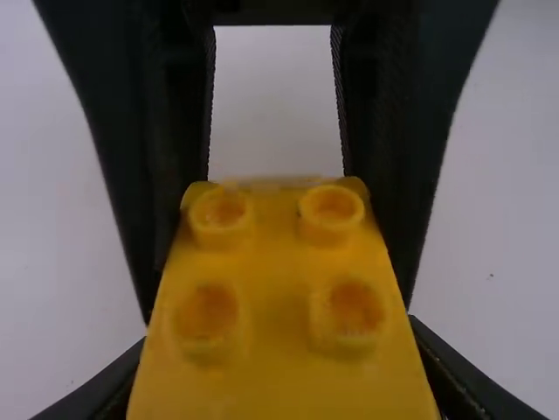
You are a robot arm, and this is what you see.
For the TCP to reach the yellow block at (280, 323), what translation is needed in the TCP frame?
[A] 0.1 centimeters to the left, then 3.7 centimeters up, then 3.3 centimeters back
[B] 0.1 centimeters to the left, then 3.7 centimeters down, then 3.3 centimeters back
A
